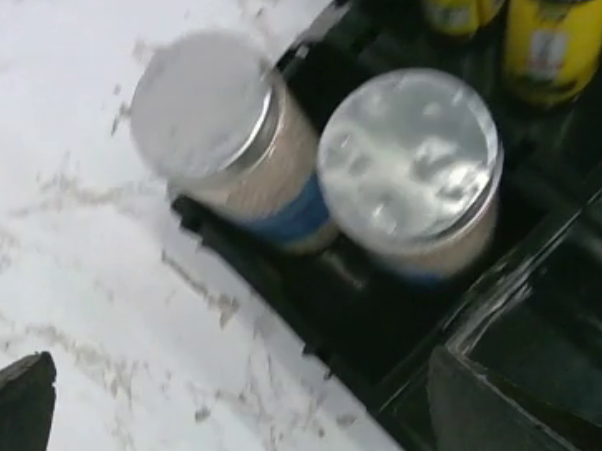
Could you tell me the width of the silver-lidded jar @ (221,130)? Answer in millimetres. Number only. 54
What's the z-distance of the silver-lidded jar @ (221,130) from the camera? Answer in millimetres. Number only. 236
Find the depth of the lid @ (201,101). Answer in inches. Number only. 9
